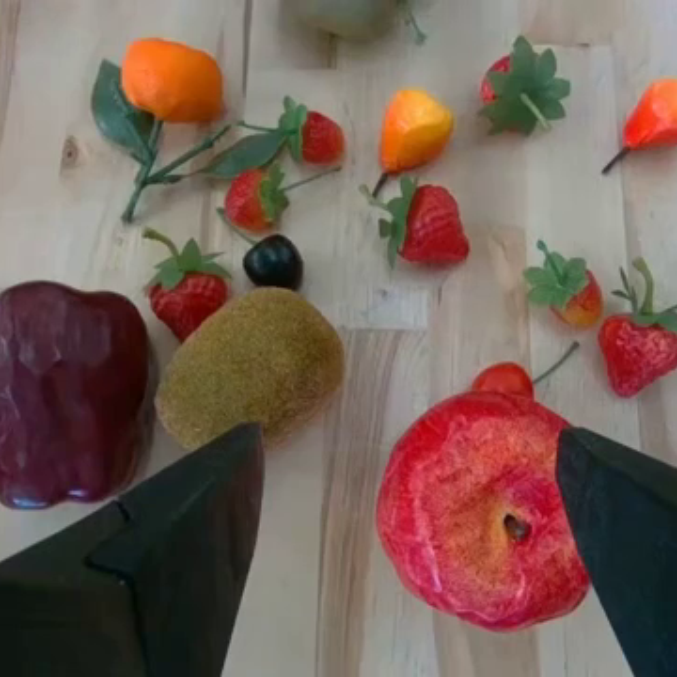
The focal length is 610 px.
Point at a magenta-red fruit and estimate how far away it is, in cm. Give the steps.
Pixel: (482, 506)
Endpoints: (462, 394), (492, 629)
Size in the image = sqrt((492 - 462)**2 + (629 - 394)**2) = 237 px
Actual size ~ 7.1 cm
Depth = focal length * actual size / size in the image = 610 * 7.1 / 237 = 18.3 cm
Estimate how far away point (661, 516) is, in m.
0.076
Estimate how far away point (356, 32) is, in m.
0.281
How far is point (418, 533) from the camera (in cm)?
18.7
